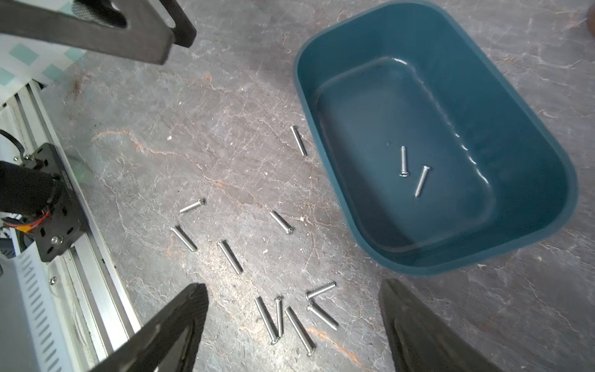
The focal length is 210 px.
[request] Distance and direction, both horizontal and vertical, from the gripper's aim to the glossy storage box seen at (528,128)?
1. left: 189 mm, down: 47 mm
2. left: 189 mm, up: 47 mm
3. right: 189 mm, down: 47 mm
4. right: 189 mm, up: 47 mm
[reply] 4. right: 189 mm, up: 47 mm
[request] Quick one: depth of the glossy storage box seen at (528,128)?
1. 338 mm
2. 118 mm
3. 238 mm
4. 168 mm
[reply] 4. 168 mm
